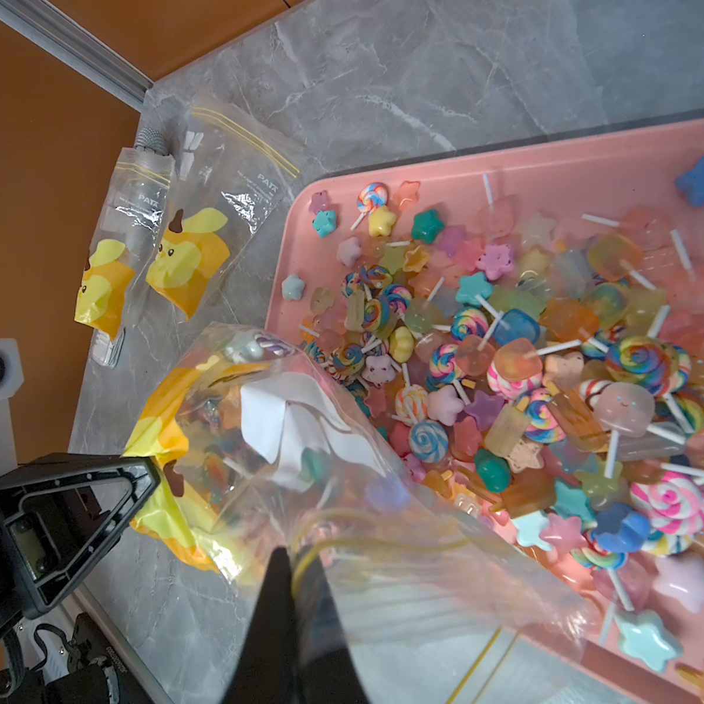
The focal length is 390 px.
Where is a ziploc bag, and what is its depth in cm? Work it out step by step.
Location: (239, 162)
Edge pixels: (156, 252), (264, 126)
Apparent span = √((264 − 156)² + (252 − 126)²) = 166 px
Real span ≈ 16.4 cm
Distance = focal length × real span / apparent span = 390 × 16.4 / 166 = 38.5 cm
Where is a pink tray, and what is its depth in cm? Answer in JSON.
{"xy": [579, 186], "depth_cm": 24.0}
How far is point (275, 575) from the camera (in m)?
0.08
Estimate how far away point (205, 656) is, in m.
0.38
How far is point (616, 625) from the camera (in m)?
0.19
